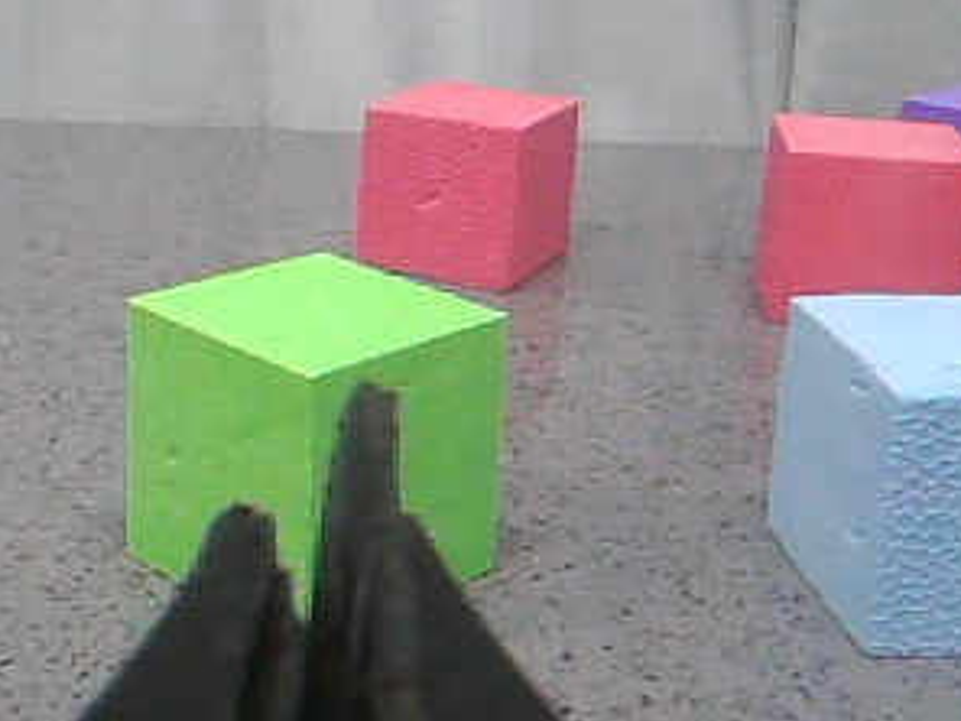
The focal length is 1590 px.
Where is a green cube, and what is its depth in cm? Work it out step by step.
Position in the image: (248, 358)
Edges: (131, 427), (501, 427)
Apparent size = 501 − 131 = 370 px
Real size ≈ 8.1 cm
Depth = focal length × real size / apparent size = 1590 × 8.1 / 370 = 34.8 cm
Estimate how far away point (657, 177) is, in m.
0.732
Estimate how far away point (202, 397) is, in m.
0.332
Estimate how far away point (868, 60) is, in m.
0.781
